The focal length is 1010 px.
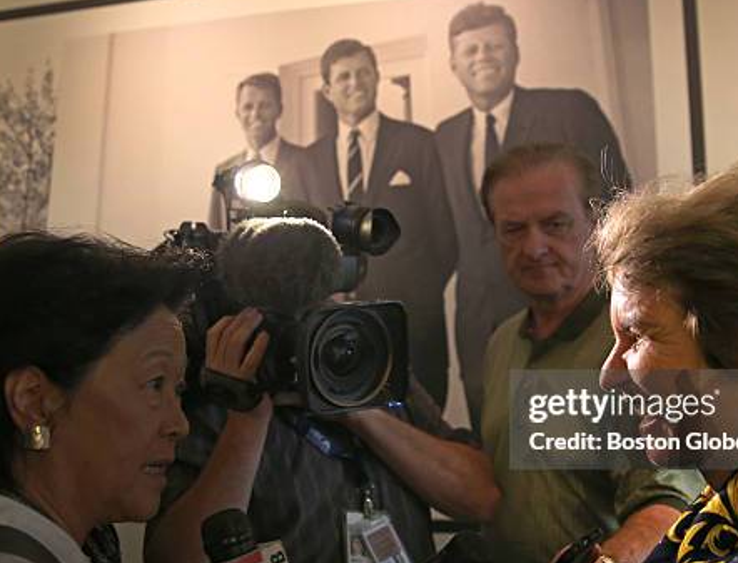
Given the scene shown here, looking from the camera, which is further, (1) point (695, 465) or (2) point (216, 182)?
(2) point (216, 182)

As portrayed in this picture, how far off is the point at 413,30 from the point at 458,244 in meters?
0.39

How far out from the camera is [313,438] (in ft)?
4.16

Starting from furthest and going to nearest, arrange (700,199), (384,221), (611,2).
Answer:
(611,2)
(384,221)
(700,199)

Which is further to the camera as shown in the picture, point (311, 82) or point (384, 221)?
point (311, 82)

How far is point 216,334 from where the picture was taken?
3.87 feet

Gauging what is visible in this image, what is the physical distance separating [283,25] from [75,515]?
101 cm

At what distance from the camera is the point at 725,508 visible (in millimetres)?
1100

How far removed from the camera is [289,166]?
5.19 ft

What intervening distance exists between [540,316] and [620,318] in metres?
0.27

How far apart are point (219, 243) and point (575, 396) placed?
0.49m

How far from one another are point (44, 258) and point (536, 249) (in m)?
0.72

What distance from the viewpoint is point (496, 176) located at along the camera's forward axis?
1.58m

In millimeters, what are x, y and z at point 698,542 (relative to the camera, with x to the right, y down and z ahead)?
(366, 289, 1108)

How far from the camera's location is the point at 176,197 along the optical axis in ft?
5.33

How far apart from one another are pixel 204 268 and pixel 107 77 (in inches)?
25.0

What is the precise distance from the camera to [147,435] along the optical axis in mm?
1079

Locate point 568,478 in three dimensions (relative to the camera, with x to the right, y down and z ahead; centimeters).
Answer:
(26, 26, 132)

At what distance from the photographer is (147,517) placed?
1.13 meters

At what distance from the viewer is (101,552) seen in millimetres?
1143

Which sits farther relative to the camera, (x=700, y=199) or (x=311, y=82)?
(x=311, y=82)

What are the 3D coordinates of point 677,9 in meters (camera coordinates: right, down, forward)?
(0.49, -0.44, 1.60)

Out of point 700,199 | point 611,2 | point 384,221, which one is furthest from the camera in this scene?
point 611,2
